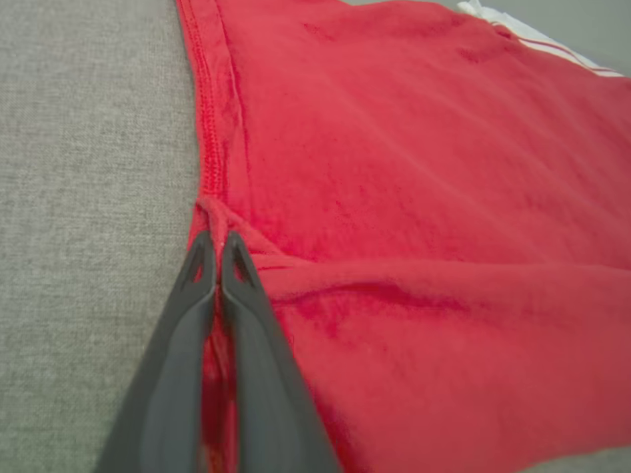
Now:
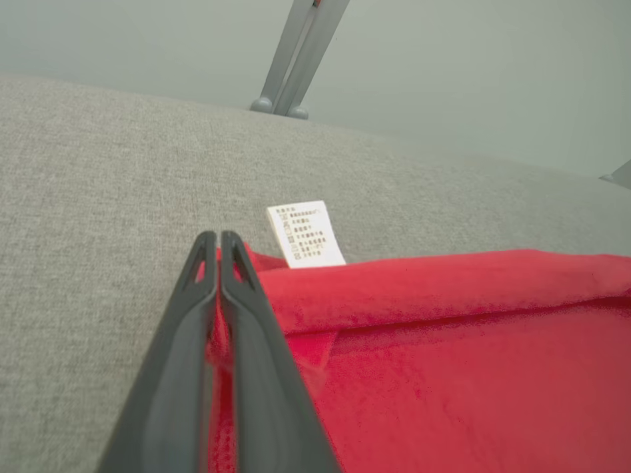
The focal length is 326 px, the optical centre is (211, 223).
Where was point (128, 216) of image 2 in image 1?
[130, 47]
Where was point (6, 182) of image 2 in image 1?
[4, 15]
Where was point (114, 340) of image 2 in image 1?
[115, 149]
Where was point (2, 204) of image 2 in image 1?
[2, 34]
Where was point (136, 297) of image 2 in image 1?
[138, 116]
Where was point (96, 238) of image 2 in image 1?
[97, 65]
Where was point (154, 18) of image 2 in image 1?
out of view
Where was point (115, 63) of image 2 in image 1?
out of view
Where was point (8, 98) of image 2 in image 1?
out of view
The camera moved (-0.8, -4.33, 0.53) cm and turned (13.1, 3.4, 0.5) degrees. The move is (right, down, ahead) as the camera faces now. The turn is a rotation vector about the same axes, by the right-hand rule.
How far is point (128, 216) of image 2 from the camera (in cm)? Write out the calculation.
Match in image 1: (130, 47)
Lens distortion: small
Without the rotation = (130, 47) rotated by (-13.1, -3.4, -0.5) degrees = (116, 133)
Shift in y = 133 - 216 = -83 px
Pixels from centre = 133 - 223 = -90 px
Depth = (focal length · move down - pixels from centre · move ahead) / shift = (326 · (-4.33) - (-90) · 0.53) / (-83) = (-1411.58 - (-47.7)) / (-83) = -1363.88 / (-83) = 16.4 cm
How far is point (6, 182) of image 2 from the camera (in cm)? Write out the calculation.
Match in image 1: (4, 15)
Lens distortion: too large to triangulate
Depth ≈ 16.0 cm
